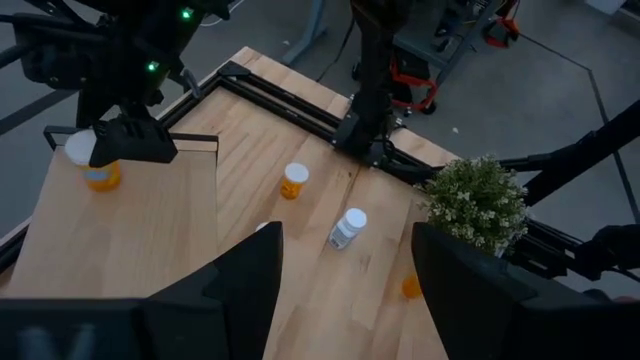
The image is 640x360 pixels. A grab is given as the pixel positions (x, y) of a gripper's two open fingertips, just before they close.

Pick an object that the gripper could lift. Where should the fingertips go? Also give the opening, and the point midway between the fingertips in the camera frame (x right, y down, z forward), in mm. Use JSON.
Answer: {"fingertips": [[277, 176], [308, 187]], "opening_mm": 63, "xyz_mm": [-56, -2, 628]}

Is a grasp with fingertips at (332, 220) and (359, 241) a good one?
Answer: Yes

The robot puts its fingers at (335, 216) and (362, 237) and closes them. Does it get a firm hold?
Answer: Yes

